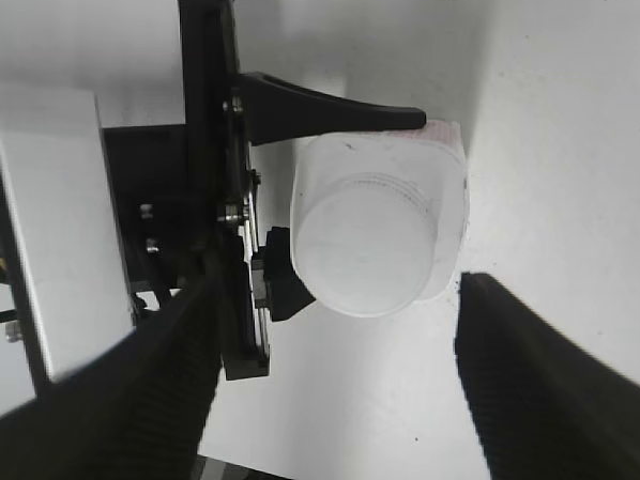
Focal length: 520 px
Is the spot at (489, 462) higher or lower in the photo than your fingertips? lower
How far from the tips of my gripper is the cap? 2.7cm
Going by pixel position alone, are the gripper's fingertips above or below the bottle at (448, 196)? below
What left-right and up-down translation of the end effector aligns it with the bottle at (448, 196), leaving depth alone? right 3.5cm, up 0.8cm
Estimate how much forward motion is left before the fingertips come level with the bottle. 4.8cm
